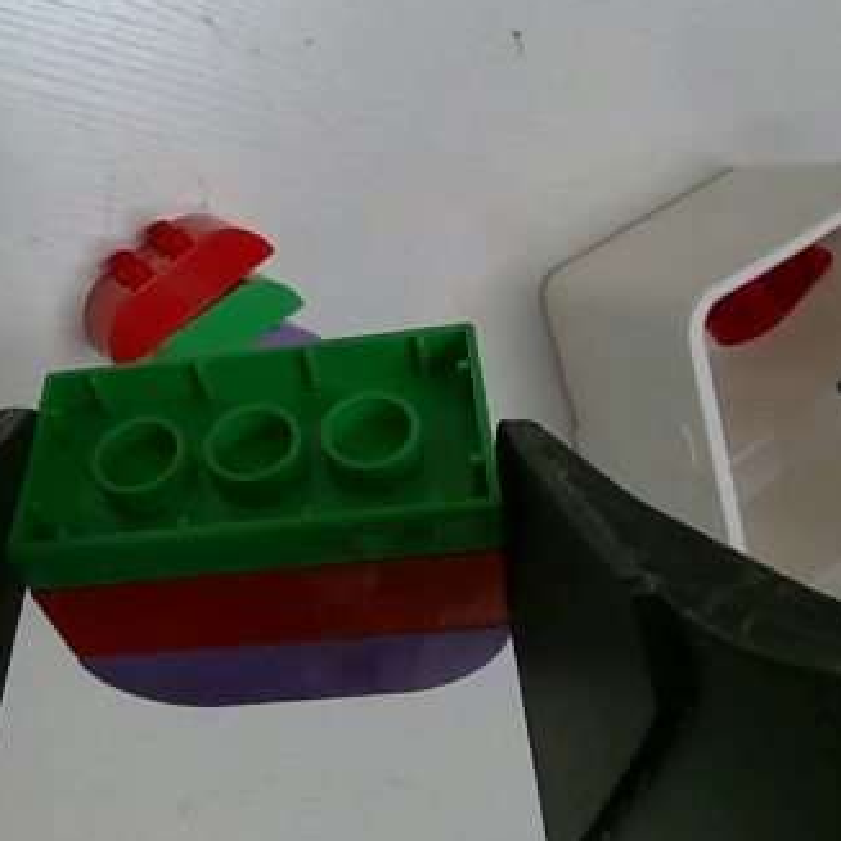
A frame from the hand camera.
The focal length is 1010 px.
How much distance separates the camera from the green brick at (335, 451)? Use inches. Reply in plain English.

Looking through the camera, the green brick at (335, 451) is about 5.0 in away.

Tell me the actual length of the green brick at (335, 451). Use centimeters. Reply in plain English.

In real life, the green brick at (335, 451) is about 6.2 cm long.

